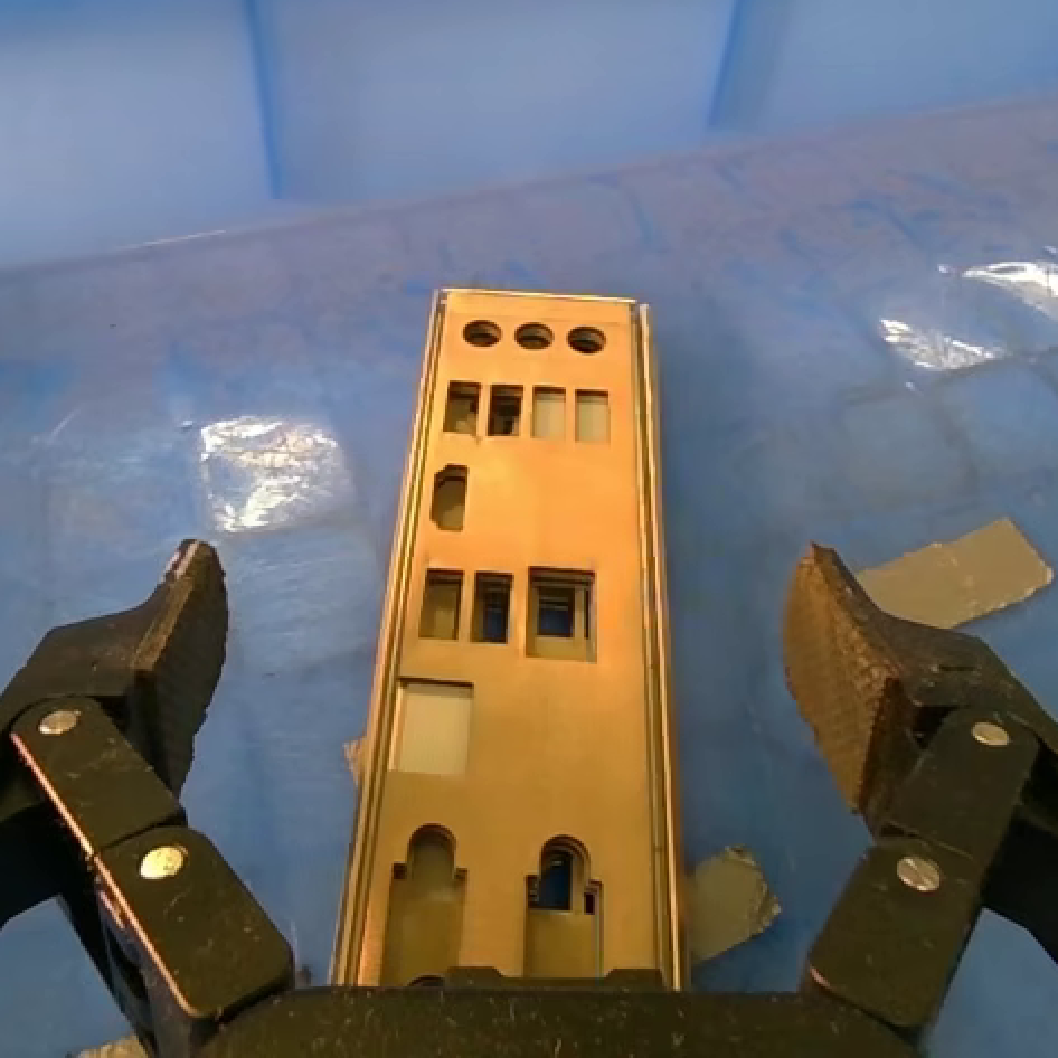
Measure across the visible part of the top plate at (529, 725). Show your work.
Physical span ≈ 4.8 cm
Edges: (381, 637), (665, 639)
Span in the image = √((665 - 381)² + (639 - 637)²) = 284 px
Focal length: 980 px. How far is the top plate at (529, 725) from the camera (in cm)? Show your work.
Distance from the camera = focal length · physical span / span in the image = 980 · 4.8 / 284 = 16.6 cm
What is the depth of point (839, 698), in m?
0.137
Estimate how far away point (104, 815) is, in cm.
9.5
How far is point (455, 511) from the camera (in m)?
0.184
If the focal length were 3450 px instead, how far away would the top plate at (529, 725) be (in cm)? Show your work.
Distance from the camera = focal length · physical span / span in the image = 3450 · 4.8 / 284 = 58.3 cm
